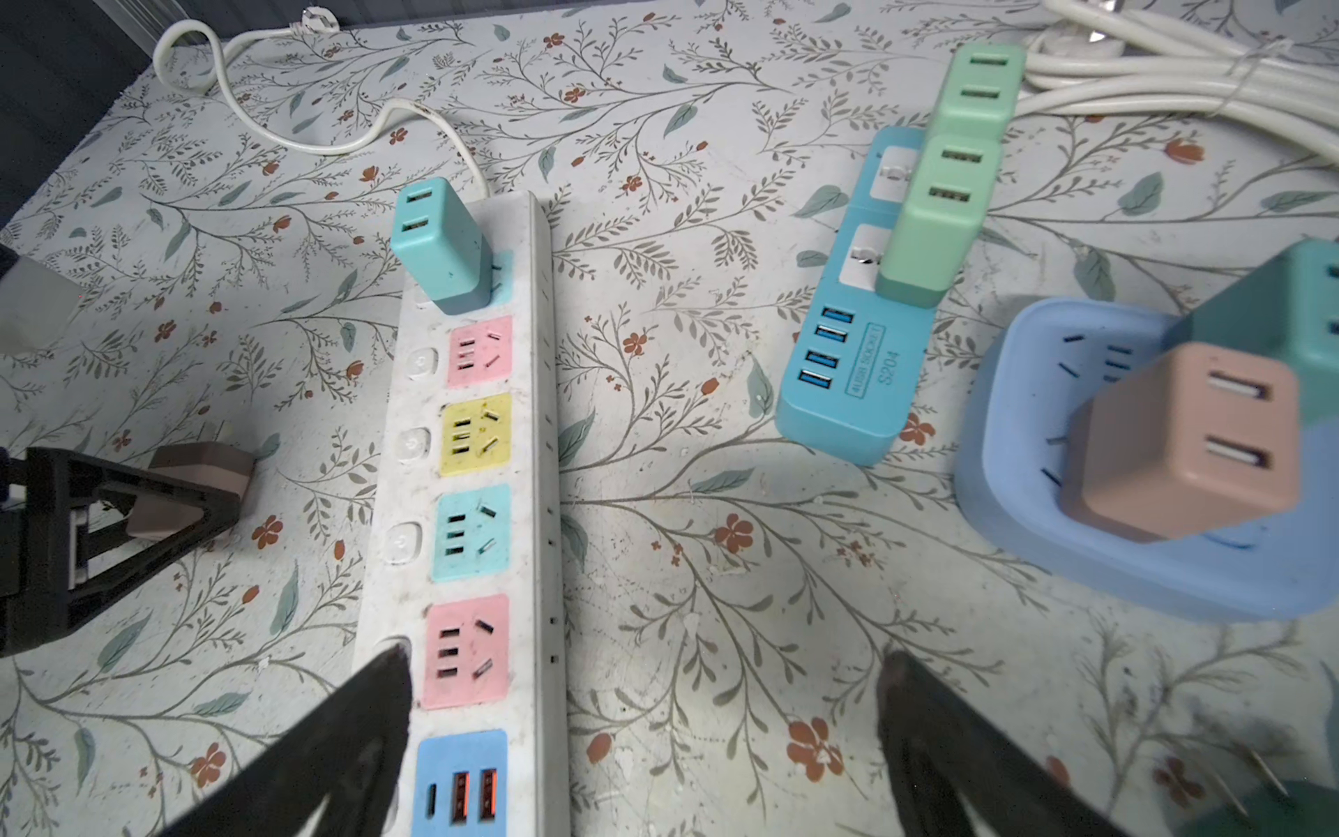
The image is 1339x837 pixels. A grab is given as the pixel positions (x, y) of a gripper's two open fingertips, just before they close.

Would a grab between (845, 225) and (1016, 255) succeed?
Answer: Yes

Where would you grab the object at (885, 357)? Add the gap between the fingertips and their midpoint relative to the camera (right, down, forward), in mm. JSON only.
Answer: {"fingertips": [[824, 248], [1027, 258]], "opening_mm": 74, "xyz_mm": [111, -58, 189]}

